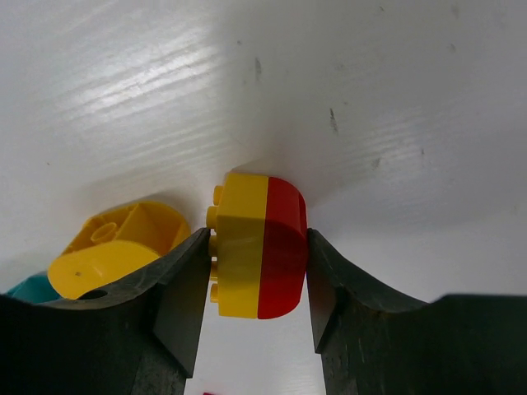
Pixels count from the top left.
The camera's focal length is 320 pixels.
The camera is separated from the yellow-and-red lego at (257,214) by 124 mm.
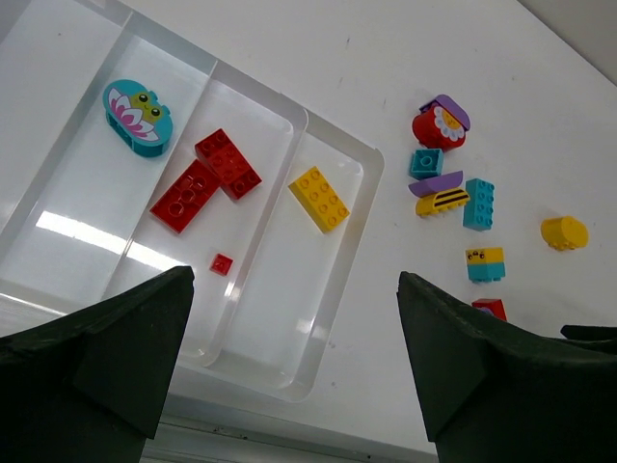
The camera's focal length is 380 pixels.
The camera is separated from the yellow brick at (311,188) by 392 mm.
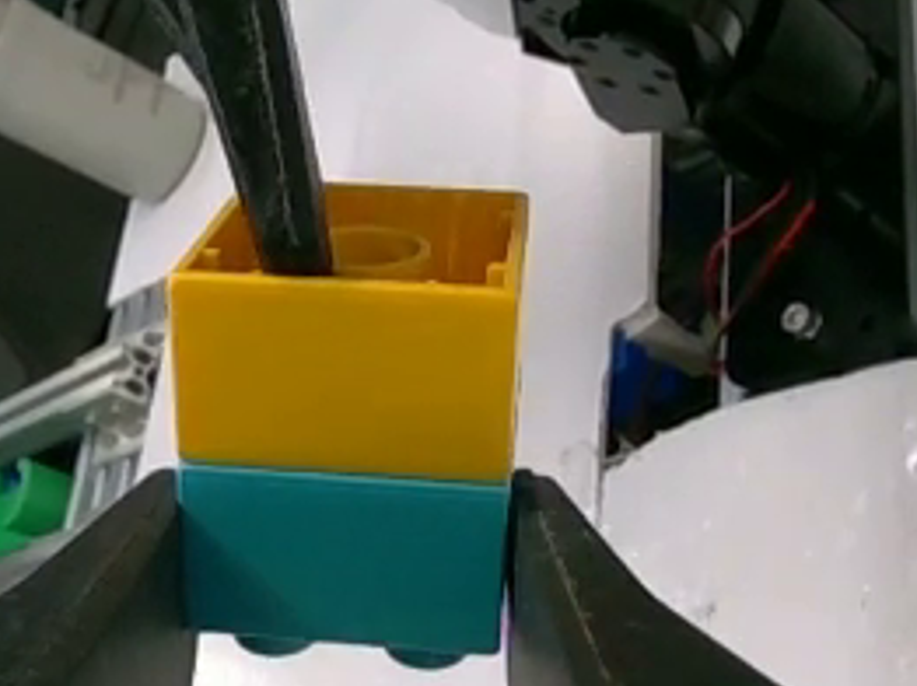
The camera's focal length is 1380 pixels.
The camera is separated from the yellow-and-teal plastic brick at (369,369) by 123 mm.
